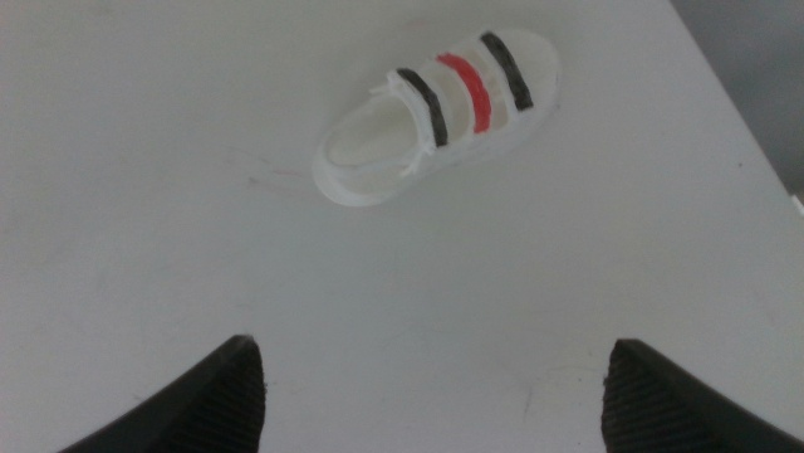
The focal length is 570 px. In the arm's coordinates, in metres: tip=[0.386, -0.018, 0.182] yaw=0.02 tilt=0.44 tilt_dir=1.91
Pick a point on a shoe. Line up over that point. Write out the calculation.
Shoe: at (432, 113)
Going straight down, the gripper lands at: (465, 308)
Offset right in the picture ≈ -0.011 m
Offset up in the picture ≈ 0.088 m
Picture right, in the arm's axes = (cos(yaw), sin(yaw)) = (cos(0.02), sin(0.02)) = (1.000, 0.020)
Picture up, in the arm's axes = (-sin(yaw), cos(yaw)) = (-0.020, 1.000)
Move = offset right * picture right + offset up * picture up = -0.011 * (1.000, 0.020) + 0.088 * (-0.020, 1.000) = (-0.013, 0.088) m
New position = tip + move = (0.386, -0.018) + (-0.013, 0.088) = (0.373, 0.070) m
Length of the move = sqrt((-0.013)^2 + 0.088^2) = 0.089 m
Lined up before the move (within 0.02 m)? 0.089 >= 0.02, so no
